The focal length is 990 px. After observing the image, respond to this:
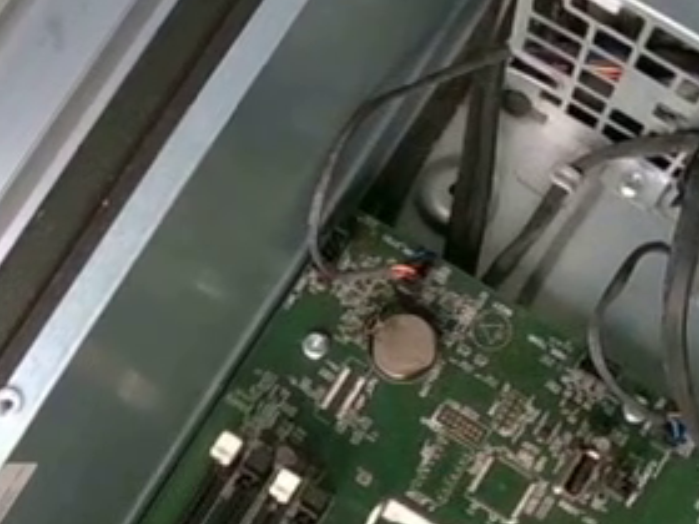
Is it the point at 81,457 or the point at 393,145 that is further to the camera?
the point at 393,145

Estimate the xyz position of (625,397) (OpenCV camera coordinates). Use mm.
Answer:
(76, 38, 268)

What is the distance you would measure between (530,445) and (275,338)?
8.6 cm

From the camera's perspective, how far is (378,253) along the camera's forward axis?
314 millimetres

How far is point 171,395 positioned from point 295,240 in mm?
60

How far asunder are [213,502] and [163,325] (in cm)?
9.3

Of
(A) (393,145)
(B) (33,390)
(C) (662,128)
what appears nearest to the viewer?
(B) (33,390)

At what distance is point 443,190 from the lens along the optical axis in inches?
13.06

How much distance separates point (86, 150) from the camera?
17.0 cm

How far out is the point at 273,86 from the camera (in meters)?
0.206

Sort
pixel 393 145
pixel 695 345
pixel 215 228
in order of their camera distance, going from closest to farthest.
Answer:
pixel 215 228, pixel 695 345, pixel 393 145

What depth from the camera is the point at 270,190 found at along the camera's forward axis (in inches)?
9.68

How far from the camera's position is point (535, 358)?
303mm

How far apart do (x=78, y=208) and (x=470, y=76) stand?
0.646ft

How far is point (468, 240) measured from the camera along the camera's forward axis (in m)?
0.322

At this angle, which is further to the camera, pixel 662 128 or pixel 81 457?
pixel 662 128

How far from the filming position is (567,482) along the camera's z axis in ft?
0.930

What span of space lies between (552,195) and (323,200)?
8.5 cm

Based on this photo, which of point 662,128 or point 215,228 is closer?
point 215,228

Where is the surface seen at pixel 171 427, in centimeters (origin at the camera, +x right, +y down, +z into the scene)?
(-5.2, 4.9, 28.7)

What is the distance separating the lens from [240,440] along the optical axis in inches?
11.38

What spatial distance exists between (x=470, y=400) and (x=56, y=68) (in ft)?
0.592

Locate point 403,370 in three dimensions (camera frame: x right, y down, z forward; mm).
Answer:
(17, 34, 302)
